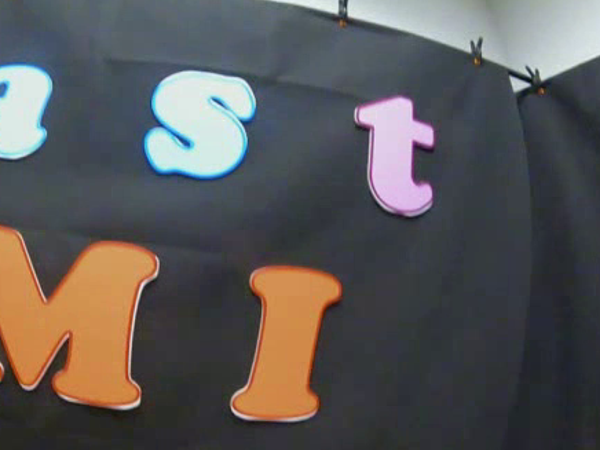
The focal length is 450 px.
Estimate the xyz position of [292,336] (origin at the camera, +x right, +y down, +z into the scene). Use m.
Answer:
(-0.007, 0.178, 0.606)

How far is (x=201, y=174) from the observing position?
61.5 centimetres

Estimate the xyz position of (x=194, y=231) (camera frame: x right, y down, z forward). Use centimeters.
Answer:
(-14.5, 1.0, 59.7)

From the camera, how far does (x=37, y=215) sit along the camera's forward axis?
535mm

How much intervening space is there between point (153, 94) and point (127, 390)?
491mm

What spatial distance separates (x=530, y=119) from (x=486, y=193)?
18.2cm

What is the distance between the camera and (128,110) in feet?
1.944

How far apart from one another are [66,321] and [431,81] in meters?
0.762

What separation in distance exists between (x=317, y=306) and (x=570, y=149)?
1.583ft

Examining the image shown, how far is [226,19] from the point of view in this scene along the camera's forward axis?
66.0cm

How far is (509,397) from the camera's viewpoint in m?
0.605

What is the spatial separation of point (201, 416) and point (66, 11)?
2.518 feet

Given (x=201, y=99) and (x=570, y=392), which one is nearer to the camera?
(x=570, y=392)

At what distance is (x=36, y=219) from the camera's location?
0.534m

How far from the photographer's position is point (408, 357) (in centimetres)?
65.3

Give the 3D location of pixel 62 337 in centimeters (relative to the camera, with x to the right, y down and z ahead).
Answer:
(-31.9, 17.2, 51.5)

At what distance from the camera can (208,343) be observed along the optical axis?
1.893 feet

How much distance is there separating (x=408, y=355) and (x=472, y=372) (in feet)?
0.366

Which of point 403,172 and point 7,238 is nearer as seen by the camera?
point 7,238

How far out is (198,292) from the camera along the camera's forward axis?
1.914ft

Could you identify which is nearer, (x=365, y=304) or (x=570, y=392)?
(x=570, y=392)
